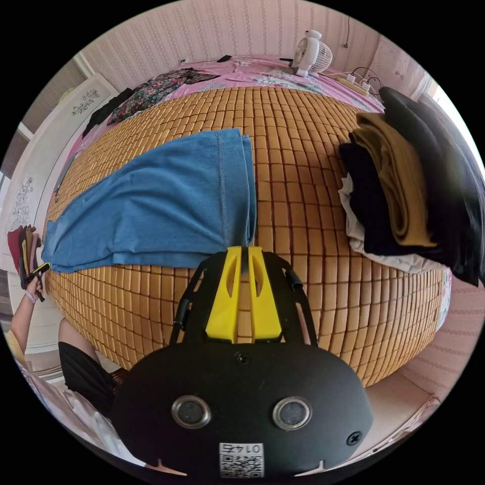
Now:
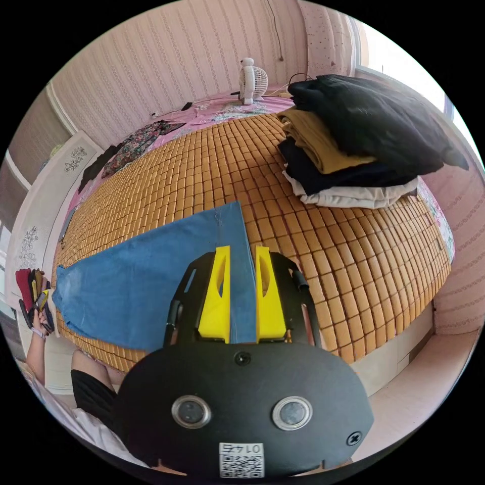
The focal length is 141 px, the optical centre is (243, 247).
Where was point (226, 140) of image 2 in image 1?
[269, 110]
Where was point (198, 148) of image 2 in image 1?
[231, 111]
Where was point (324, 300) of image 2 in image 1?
hidden
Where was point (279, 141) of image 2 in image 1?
[338, 139]
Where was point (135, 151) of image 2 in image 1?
[150, 98]
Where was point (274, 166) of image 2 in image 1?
[328, 175]
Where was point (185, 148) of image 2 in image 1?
[213, 106]
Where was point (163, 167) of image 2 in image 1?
[178, 127]
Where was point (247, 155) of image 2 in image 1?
[297, 144]
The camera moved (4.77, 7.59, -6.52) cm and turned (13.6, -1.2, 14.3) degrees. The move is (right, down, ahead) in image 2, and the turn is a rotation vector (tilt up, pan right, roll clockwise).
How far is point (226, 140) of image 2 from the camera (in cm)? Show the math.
Match in image 1: (269, 110)
Lens distortion: too large to triangulate
Estimated depth ≈ 35.6 cm
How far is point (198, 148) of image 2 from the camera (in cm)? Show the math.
Match in image 1: (231, 111)
Lens distortion: too large to triangulate
Estimated depth ≈ 36.5 cm
